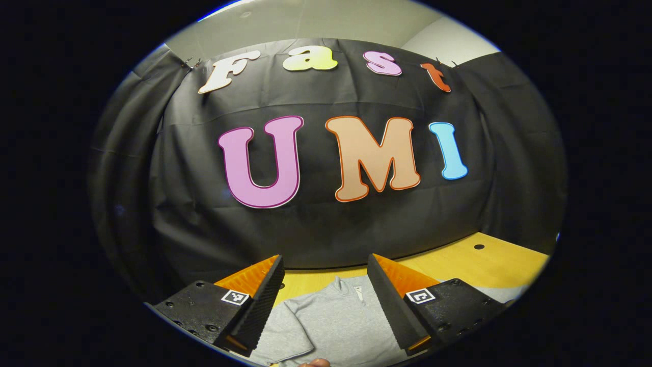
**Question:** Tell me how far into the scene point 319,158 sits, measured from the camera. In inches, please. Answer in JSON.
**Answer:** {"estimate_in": 20.6}

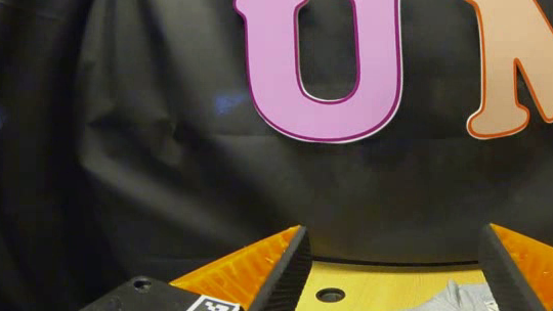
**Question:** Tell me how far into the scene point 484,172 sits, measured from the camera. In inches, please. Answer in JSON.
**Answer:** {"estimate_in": 18.7}

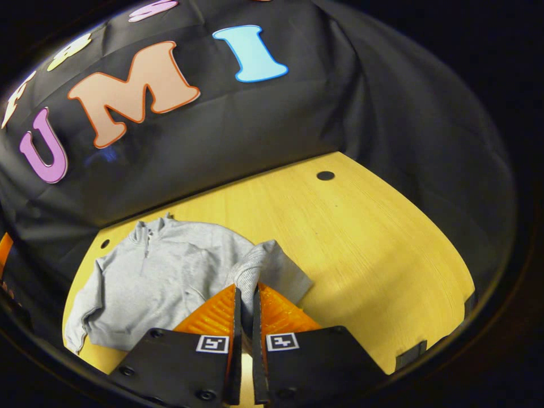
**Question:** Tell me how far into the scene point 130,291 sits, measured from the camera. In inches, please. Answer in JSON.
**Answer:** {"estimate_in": 10.8}

